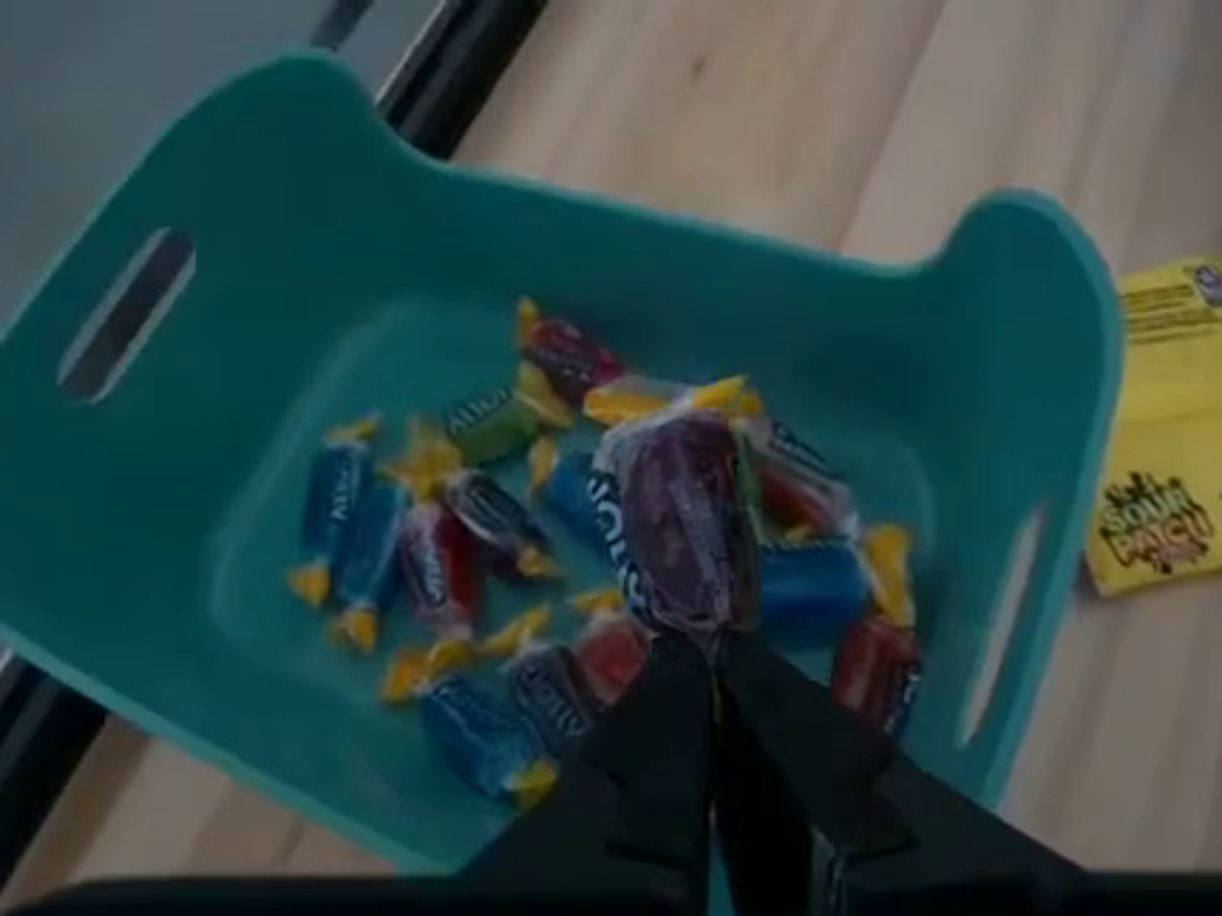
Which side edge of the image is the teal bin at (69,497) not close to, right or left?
right
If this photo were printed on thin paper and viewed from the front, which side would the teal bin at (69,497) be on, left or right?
left
